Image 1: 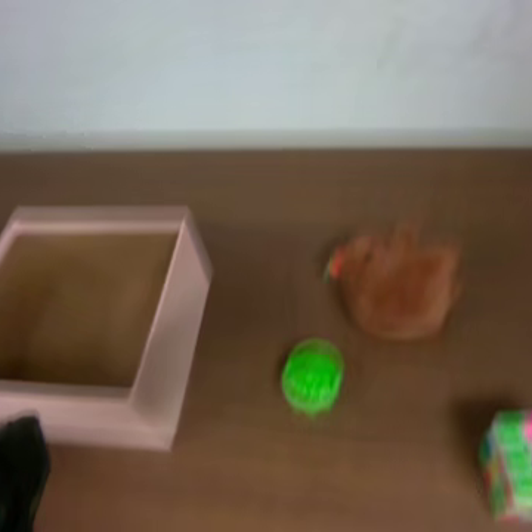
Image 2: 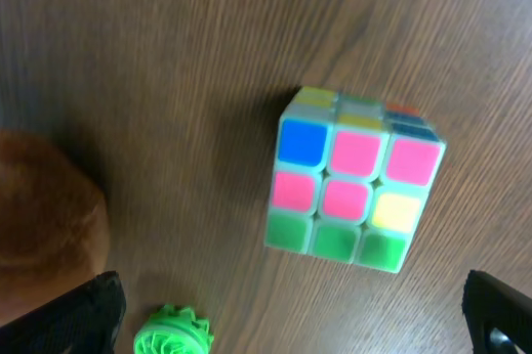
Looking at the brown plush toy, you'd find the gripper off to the right in this shot.
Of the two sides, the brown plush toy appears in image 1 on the right.
